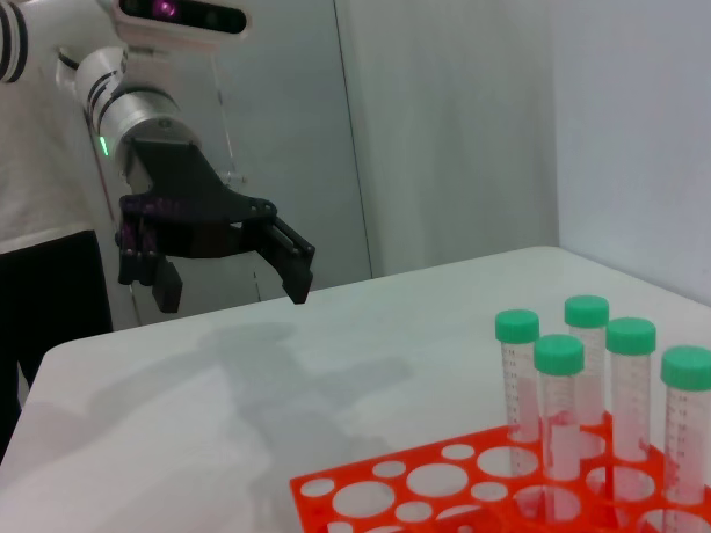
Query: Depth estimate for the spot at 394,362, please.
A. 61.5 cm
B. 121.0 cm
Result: A
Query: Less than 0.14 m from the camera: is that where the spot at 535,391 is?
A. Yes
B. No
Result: B
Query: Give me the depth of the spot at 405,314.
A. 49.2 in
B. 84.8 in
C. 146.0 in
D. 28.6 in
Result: D
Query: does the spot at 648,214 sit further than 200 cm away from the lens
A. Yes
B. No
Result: B
